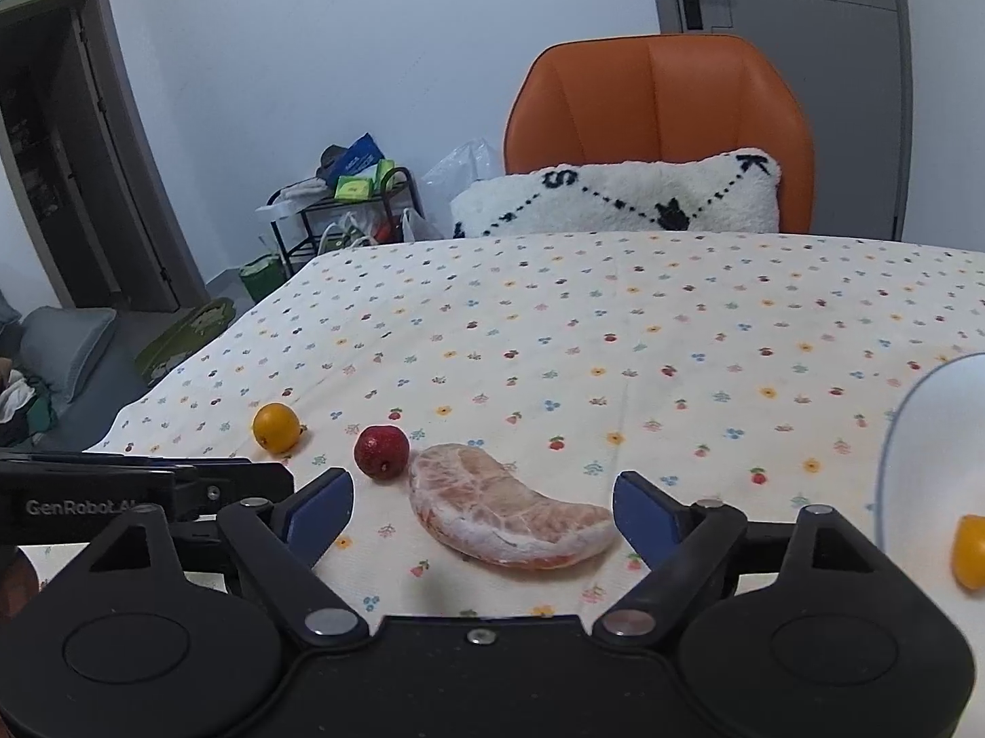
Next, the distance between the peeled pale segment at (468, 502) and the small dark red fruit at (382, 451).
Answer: 5.4 centimetres
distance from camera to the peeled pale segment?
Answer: 17.7 centimetres
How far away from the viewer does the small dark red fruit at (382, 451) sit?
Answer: 21.4 centimetres
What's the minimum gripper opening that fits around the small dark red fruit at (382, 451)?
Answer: 2.5 centimetres
